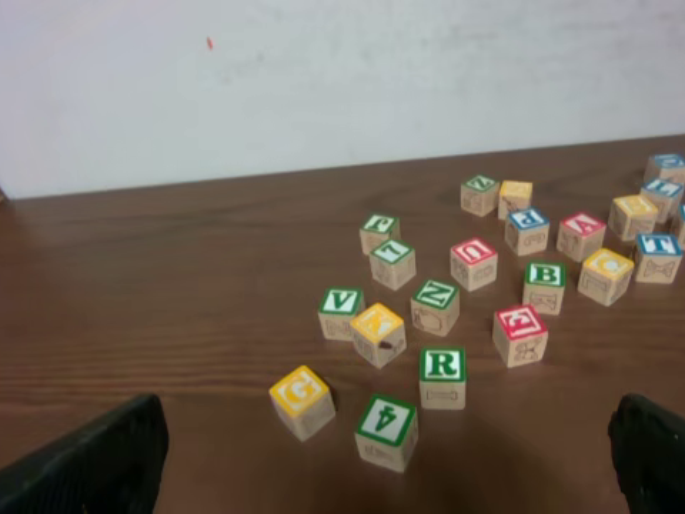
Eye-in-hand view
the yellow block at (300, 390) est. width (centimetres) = 2.9
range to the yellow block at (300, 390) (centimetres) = 30.4
